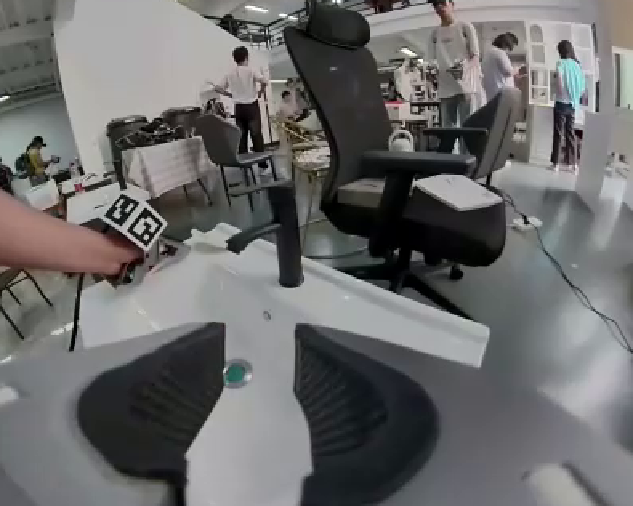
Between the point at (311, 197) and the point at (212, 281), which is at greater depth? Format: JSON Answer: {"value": "point at (311, 197)"}
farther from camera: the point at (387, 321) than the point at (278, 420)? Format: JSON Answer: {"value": true}
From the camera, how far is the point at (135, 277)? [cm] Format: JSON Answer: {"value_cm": 36.1}
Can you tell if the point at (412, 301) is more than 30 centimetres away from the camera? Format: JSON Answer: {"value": true}
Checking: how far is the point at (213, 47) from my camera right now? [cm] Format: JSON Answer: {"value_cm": 325.4}
